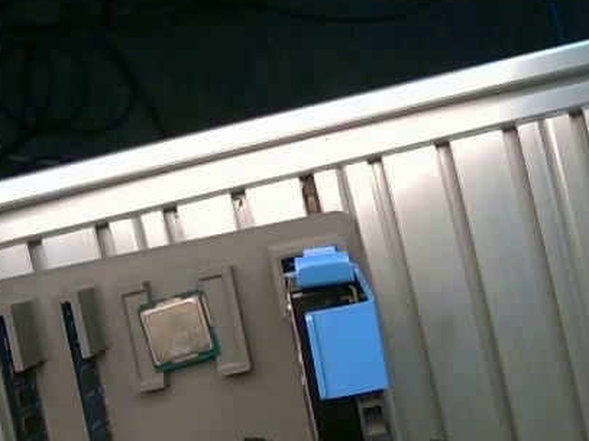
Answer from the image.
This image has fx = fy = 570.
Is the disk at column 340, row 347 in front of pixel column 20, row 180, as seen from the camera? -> yep
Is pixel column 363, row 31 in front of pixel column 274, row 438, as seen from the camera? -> nope
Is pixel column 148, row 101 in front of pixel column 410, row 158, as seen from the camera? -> nope
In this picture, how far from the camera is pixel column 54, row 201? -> The z-distance from the camera to pixel column 54, row 201 is 33.1 centimetres.
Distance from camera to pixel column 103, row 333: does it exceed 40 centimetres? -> nope
